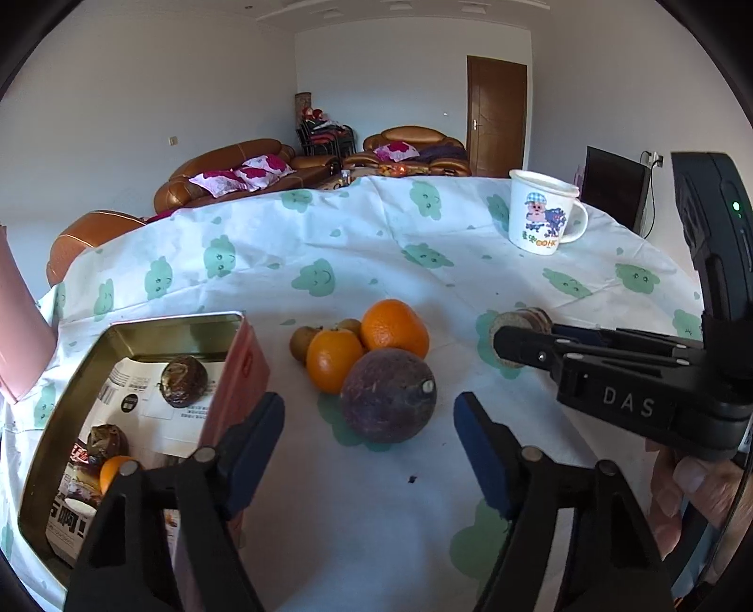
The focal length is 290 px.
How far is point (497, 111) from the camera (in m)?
3.035
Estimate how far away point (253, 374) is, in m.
0.165
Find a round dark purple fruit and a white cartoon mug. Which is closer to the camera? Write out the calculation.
Round dark purple fruit: pixel (388, 398), depth: about 12.5 cm
White cartoon mug: pixel (547, 213), depth: about 28.5 cm
Depths: 12.5 < 28.5
Closer: round dark purple fruit
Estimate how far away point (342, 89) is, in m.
3.299
